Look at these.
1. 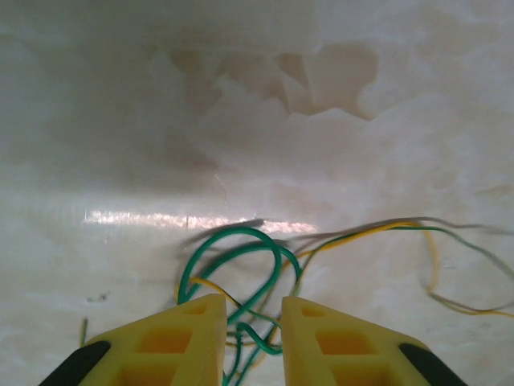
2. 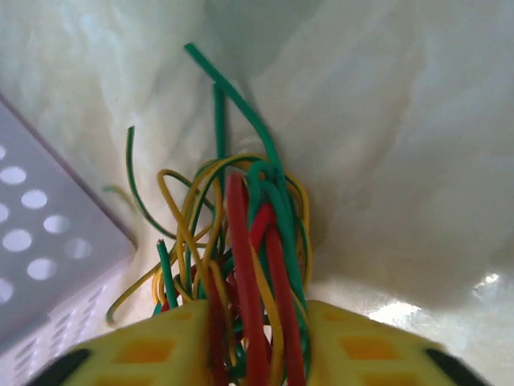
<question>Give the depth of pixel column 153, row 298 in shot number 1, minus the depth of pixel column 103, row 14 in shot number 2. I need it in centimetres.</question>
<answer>3.5</answer>
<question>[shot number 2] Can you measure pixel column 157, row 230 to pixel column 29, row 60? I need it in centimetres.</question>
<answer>9.2</answer>
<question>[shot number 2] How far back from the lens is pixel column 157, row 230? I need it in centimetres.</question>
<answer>13.7</answer>
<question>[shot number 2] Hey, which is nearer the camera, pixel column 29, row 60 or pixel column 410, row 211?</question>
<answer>pixel column 410, row 211</answer>
